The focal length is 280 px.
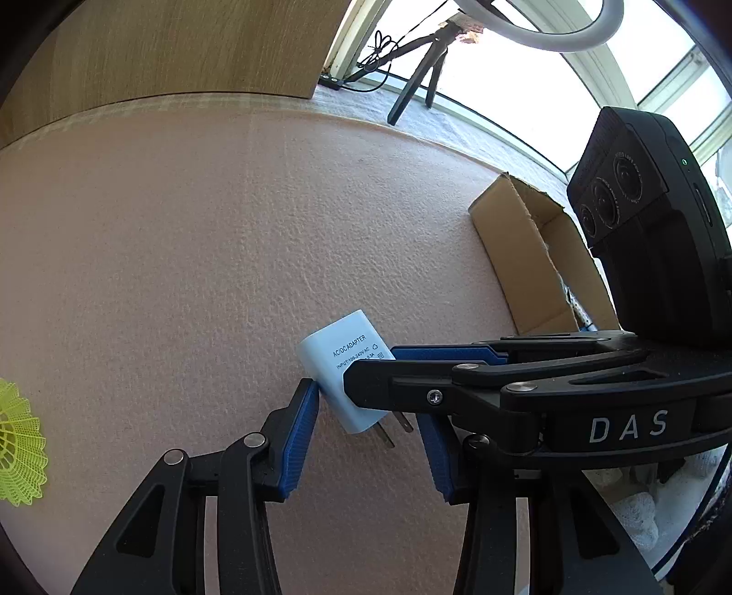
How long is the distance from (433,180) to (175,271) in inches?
10.59

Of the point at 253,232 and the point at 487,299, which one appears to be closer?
the point at 253,232

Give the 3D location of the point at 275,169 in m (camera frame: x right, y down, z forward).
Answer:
(-0.075, -0.115, 0.198)

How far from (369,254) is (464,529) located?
0.205 meters

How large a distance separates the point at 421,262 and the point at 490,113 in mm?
584

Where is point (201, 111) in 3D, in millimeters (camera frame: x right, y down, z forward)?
(-171, -206, 196)

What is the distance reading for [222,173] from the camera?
0.575 ft

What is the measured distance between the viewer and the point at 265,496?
6.3 cm

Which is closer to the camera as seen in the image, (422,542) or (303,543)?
(303,543)

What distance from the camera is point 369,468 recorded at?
13.7cm

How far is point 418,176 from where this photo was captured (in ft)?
0.904

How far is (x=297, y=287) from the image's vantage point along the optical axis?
16.5 cm

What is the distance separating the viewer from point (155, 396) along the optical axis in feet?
0.349

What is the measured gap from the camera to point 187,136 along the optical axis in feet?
0.578

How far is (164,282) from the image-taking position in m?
0.130

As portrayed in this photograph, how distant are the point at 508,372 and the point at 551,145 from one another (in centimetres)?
93.1

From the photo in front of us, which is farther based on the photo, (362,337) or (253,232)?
(253,232)

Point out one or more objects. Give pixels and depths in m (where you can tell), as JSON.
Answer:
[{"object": "yellow shuttlecock", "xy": [18, 452]}, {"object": "wooden board", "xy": [160, 46]}, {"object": "open cardboard box", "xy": [540, 256], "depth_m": 0.205}, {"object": "pink felt mat", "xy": [182, 256], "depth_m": 0.140}]
